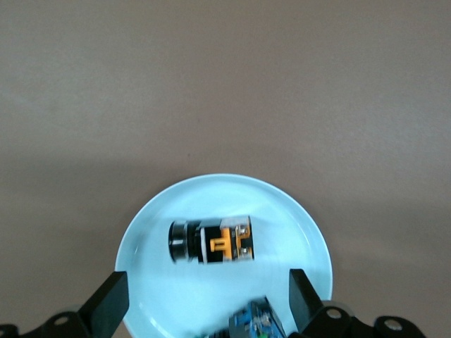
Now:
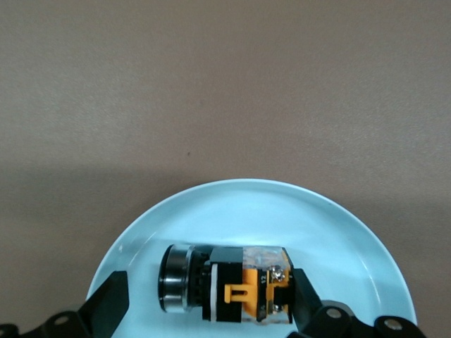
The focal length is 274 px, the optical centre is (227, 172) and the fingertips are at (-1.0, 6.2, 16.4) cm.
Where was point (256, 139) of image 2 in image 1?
[235, 147]
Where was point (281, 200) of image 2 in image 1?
[249, 188]
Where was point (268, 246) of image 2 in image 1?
[239, 216]
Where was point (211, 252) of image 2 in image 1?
[200, 222]
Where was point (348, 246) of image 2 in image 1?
[292, 217]
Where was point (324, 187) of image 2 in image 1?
[279, 181]
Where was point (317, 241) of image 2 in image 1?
[272, 214]
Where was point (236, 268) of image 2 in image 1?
[216, 229]
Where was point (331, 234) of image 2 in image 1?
[281, 210]
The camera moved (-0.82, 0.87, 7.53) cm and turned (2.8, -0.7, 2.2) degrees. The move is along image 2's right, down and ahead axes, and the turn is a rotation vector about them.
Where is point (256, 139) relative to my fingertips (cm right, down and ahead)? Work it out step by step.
Match in image 1: (235, 147)
Lens distortion: small
Corrected for the turn = (235, 147) rotated by (-2.8, 0.7, -2.2) degrees = (238, 160)
Shift in y = 160 − 139 = 21 px
Pixels from centre = 160 − 172 = -12 px
Depth = (focal length × move down − pixels from centre × move ahead) / shift = (274 × 0.87 − (-12) × 7.53) / 21 = (238.38 − (-90.36)) / 21 = 328.74 / 21 = 15.7 cm
Right of the camera = (x − centre x) × depth / focal length = (256 − 227) × 15.7 / 274 = 1.7 cm
Down from the camera = (y − centre y) × depth / focal length = (139 − 172) × 15.7 / 274 = -1.9 cm
Offset = (right, down, depth) − fingertips = (1.7, -1.9, 15.7) − (-1.0, 6.2, 16.4) = (2.7, -8.1, -0.7) cm
Between the fingers? no
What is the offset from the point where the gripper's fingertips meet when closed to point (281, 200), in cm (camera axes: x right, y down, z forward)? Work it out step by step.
Match in image 1: (249, 188)
Lens distortion: small
Corrected for the turn = (249, 188) rotated by (-2.8, 0.7, -2.2) degrees = (253, 201)
Shift in x = 253 − 281 = -28 px
Pixels from centre = 253 − 227 = 26 px
Depth = (focal length × move right − pixels from centre × move ahead) / shift = (274 × (-0.82) − 26 × 7.53) / (-28) = (-224.68 − 195.78) / (-28) = -420.46 / (-28) = 15.0 cm
Right of the camera = (x − centre x) × depth / focal length = (281 − 227) × 15.0 / 274 = 3.0 cm
Down from the camera = (y − centre y) × depth / focal length = (200 − 172) × 15.0 / 274 = 1.5 cm
Offset = (right, down, depth) − fingertips = (3.0, 1.5, 15.0) − (-1.0, 6.2, 16.4) = (4.0, -4.7, -1.4) cm
Between the fingers? no
